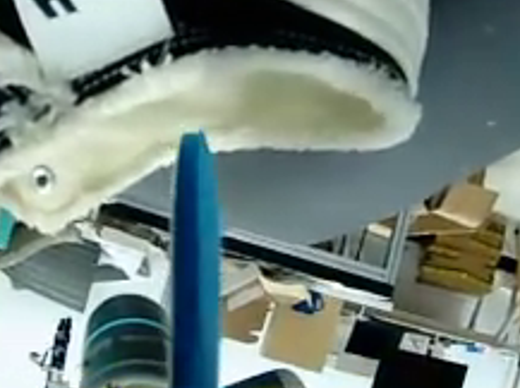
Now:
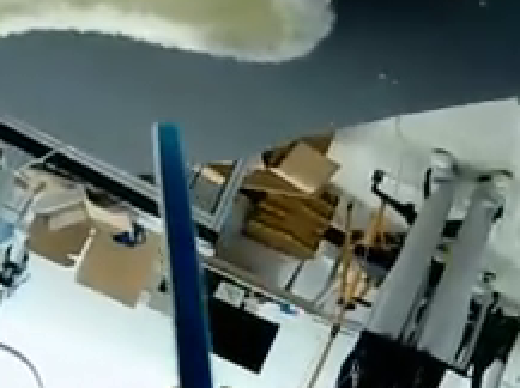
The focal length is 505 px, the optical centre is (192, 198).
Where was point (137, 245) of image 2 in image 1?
[317, 311]
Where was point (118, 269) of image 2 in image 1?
[301, 338]
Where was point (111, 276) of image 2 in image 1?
[295, 346]
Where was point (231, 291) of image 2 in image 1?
[415, 340]
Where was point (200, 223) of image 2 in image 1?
[372, 281]
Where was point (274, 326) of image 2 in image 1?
[463, 368]
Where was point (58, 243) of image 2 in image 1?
[239, 322]
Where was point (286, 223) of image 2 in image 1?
[458, 262]
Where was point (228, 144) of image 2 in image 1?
[380, 205]
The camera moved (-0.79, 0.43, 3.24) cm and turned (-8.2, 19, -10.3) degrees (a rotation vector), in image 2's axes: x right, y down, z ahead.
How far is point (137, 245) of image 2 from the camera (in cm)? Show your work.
In image 1: (317, 311)
Lens distortion: small
Without the rotation = (317, 311) rotated by (8.2, -19, 10.3) degrees = (132, 240)
Disparity in x = 132 - 137 = -5 px, too small to triangulate
Depth ~ 186.7 cm
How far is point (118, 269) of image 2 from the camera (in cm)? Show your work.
In image 1: (301, 338)
Lens distortion: too large to triangulate
Depth ~ 188.6 cm
